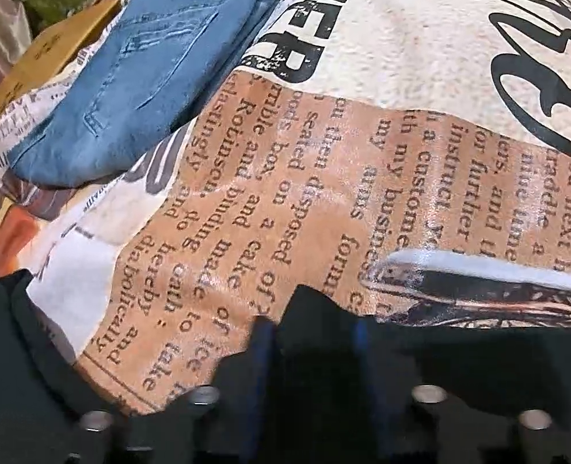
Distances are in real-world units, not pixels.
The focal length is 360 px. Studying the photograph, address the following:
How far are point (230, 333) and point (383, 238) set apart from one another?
0.067 meters

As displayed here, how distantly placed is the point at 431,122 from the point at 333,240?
0.067 metres

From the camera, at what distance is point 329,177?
147 millimetres

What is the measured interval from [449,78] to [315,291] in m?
0.112

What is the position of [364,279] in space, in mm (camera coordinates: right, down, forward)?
(29, 17, 126)

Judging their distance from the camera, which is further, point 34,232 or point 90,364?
point 34,232

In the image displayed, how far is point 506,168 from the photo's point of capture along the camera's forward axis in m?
0.122

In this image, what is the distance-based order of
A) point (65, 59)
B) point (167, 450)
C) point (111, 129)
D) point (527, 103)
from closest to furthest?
point (167, 450) → point (527, 103) → point (111, 129) → point (65, 59)

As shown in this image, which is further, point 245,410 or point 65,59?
point 65,59

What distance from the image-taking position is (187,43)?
0.817 feet

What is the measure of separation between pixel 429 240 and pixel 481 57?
0.310ft

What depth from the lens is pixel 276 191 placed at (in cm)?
15.0

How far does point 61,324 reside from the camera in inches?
5.46

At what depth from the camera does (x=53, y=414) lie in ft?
0.351

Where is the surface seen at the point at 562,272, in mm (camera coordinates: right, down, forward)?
(103, 14, 103)

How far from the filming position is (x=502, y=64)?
13.0cm

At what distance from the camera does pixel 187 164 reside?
6.22 inches

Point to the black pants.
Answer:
[552,368]
